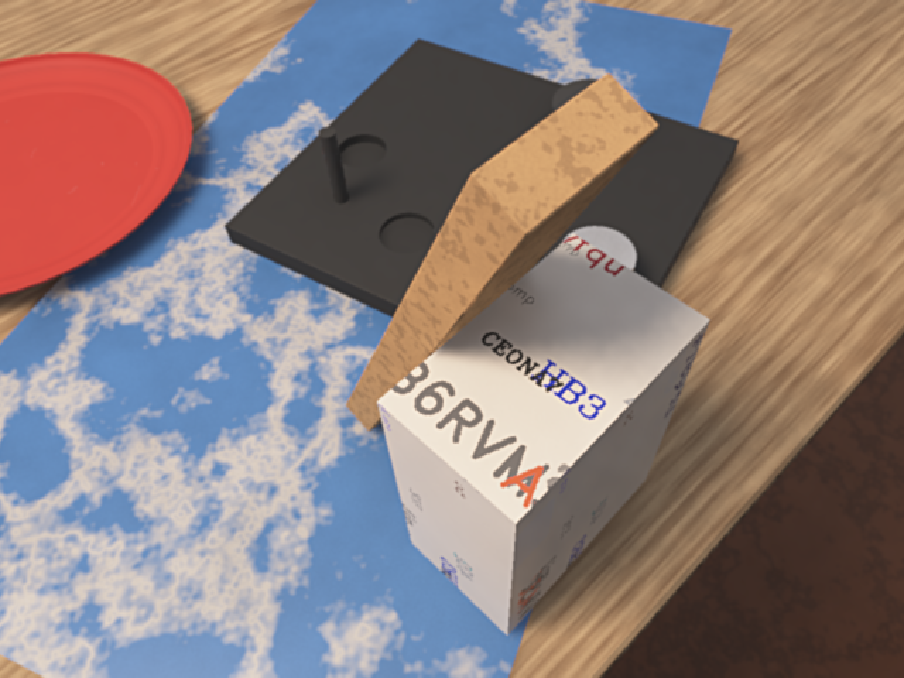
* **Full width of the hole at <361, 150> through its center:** 29 mm
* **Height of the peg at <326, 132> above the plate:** 45 mm
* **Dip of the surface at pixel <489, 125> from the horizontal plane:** 0 degrees
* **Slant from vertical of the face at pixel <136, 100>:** 75 degrees
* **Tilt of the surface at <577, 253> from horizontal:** 0 degrees
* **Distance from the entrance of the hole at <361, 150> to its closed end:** 6 mm
